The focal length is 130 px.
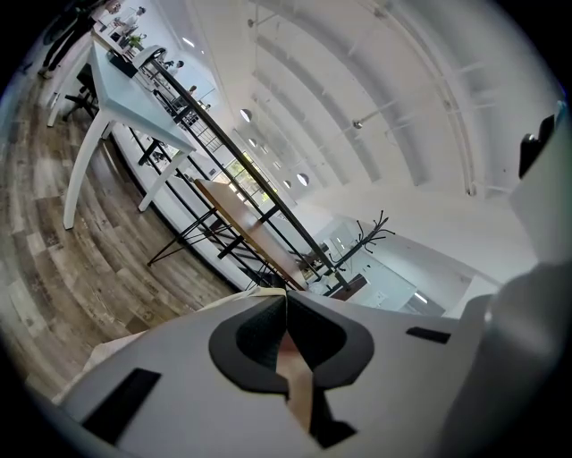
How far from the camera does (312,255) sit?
3146mm

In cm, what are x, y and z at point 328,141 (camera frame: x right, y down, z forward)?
(137.1, -267.5, 375.1)

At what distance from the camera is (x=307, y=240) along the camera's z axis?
1446 mm

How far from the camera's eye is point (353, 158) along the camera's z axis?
3543 millimetres

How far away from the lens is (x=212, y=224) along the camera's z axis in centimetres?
256.1

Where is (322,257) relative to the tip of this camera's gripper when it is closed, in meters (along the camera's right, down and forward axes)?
(0.426, 0.304, 1.414)

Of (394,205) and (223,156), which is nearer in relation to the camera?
(394,205)

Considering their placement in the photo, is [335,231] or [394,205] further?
[335,231]

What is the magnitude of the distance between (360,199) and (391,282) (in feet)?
7.97

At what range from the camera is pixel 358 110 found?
2.23m

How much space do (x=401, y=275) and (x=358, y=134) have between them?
3864 millimetres

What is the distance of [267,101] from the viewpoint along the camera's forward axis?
3807mm

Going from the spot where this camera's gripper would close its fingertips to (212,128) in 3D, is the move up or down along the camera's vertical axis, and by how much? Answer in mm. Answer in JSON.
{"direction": "up", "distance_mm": 962}

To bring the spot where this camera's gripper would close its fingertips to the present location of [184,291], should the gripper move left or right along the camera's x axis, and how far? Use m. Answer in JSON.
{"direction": "left", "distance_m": 0.777}

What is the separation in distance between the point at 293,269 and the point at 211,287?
2.651 feet

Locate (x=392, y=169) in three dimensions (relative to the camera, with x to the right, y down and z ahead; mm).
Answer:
(2562, -1357, 2574)

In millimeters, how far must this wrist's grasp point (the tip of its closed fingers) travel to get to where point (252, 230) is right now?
704

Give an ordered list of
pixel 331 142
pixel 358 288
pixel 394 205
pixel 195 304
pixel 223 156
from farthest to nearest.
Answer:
1. pixel 223 156
2. pixel 331 142
3. pixel 394 205
4. pixel 358 288
5. pixel 195 304

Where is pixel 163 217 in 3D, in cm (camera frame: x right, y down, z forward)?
(-115.1, -8.2, 102.4)

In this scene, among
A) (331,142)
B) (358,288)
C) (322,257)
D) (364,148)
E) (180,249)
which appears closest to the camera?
(180,249)

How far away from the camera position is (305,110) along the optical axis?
334.0cm

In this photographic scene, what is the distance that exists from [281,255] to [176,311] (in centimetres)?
84.1

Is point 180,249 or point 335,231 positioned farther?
point 335,231

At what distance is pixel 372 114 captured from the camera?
1912 mm

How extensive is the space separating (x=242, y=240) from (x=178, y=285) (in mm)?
717

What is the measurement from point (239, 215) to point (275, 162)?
6476mm

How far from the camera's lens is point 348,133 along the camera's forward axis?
9.770ft
